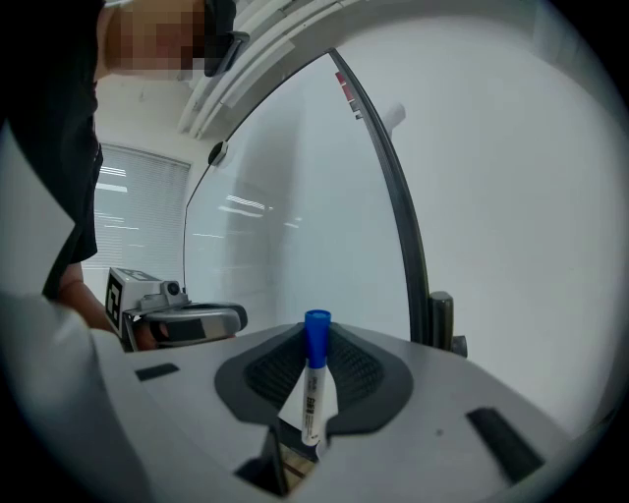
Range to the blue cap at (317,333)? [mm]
103
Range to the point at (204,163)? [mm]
1323
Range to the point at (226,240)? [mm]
377
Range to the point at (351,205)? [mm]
172
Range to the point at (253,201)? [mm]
301
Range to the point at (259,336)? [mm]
78
